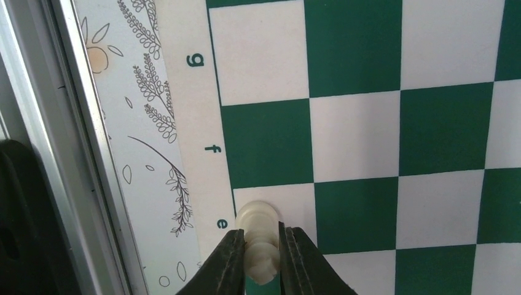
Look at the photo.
Give the distance from the end effector fingertips to the tiny cream plastic chessman.
About 20mm.
Give the distance from the end effector fingertips to the board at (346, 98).
About 65mm.
